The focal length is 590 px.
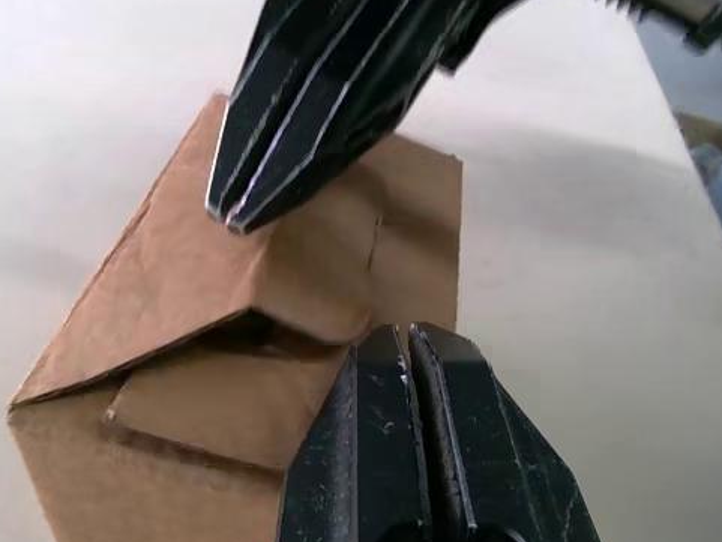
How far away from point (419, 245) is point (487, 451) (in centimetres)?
6.7

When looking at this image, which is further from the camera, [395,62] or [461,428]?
[395,62]

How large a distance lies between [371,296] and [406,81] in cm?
3.9

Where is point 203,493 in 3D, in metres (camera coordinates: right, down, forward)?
(-0.024, 0.034, 0.088)

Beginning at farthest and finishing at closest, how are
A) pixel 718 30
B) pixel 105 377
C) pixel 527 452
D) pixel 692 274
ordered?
pixel 692 274 → pixel 718 30 → pixel 105 377 → pixel 527 452

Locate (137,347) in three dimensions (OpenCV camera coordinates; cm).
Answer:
(-3.4, 1.2, 8.8)

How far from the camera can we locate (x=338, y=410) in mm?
74

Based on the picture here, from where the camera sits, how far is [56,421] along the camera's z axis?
0.278 feet

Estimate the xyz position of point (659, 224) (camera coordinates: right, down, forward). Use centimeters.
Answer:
(12.6, -1.9, 25.1)

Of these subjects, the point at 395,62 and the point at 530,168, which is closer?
the point at 395,62

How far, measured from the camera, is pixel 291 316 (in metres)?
0.091

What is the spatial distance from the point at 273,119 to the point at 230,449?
0.055m

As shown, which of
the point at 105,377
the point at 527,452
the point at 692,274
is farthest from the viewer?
the point at 692,274

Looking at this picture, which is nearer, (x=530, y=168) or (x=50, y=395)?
(x=50, y=395)

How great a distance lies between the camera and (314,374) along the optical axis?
92 mm

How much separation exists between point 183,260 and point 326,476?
0.052 m

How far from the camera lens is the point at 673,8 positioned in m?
0.121

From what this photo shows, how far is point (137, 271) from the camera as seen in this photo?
0.329 ft

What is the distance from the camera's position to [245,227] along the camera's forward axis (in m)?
0.100

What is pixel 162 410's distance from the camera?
85 millimetres

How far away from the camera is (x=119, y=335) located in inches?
3.53

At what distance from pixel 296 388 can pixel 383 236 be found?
41 mm

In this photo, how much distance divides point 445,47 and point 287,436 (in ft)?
0.258
